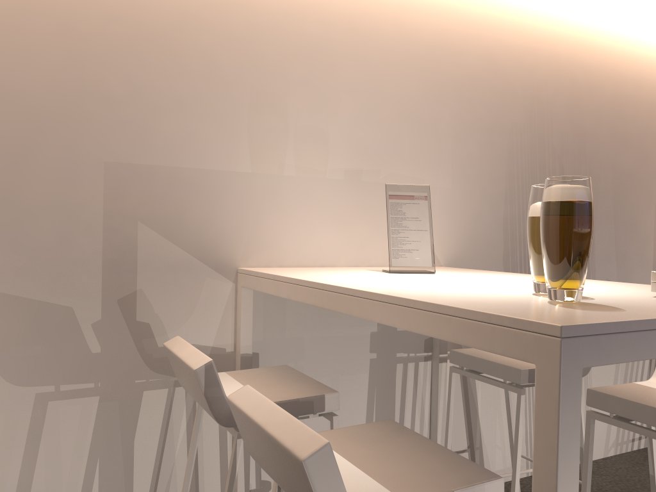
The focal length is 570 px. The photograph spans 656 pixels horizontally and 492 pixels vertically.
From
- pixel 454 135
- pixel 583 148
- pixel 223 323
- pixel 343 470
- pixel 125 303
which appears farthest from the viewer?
pixel 583 148

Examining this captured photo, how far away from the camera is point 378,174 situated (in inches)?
97.3

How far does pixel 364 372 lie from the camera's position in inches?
96.9

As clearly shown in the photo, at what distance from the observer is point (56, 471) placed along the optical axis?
1.90m

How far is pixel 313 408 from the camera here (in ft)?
5.48

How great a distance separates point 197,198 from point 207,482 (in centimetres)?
107

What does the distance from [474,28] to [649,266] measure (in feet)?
5.92

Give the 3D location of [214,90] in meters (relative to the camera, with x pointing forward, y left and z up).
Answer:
(2.12, 0.42, 0.58)

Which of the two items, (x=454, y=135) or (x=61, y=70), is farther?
(x=454, y=135)

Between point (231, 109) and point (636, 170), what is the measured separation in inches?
96.0

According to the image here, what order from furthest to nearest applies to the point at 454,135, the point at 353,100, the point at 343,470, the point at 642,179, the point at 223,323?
the point at 642,179
the point at 454,135
the point at 353,100
the point at 223,323
the point at 343,470

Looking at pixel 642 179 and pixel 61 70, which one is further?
pixel 642 179

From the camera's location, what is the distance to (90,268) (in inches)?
76.2

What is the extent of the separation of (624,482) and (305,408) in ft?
6.97

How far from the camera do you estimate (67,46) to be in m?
1.89

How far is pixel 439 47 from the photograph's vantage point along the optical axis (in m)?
2.61

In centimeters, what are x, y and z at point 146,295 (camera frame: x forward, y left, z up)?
(202, 65, -18)

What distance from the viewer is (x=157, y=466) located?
2.06 m

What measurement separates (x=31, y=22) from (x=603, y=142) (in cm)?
282

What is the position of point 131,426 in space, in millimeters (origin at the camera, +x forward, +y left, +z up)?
(2011, 697, -641)

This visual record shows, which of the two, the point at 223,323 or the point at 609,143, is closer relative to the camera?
the point at 223,323

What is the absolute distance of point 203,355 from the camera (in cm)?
159

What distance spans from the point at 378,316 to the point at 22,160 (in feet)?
4.26
